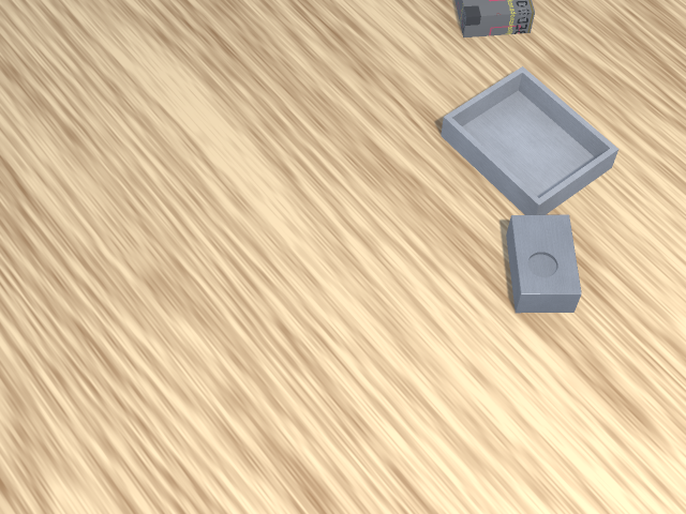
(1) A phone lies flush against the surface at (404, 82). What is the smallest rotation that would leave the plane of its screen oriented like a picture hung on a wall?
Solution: approximately 90°
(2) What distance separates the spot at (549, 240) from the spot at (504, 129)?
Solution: approximately 169mm
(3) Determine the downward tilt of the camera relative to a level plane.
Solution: approximately 58°
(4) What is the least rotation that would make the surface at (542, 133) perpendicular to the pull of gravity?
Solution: approximately 0°
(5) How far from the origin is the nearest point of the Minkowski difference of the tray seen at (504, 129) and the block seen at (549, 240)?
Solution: approximately 14mm
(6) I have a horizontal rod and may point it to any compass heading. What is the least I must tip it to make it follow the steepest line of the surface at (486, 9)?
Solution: approximately 0°
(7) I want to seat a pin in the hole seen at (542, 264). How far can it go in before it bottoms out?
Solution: approximately 4mm
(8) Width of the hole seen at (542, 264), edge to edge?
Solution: approximately 29mm
